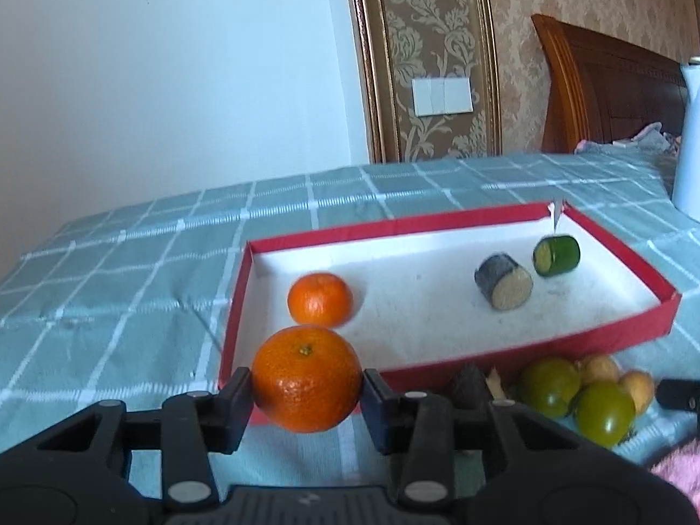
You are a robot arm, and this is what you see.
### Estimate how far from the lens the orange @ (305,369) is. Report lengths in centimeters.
From the viewpoint of this photo, the orange @ (305,369) is 13.4 centimeters away.

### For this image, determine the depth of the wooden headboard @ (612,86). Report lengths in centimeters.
The wooden headboard @ (612,86) sits 95.2 centimeters from the camera.

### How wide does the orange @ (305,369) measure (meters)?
The orange @ (305,369) is roughly 0.038 meters across.

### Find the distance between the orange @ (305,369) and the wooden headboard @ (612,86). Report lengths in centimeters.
A straight line from the orange @ (305,369) to the wooden headboard @ (612,86) would be 147.4 centimeters long.

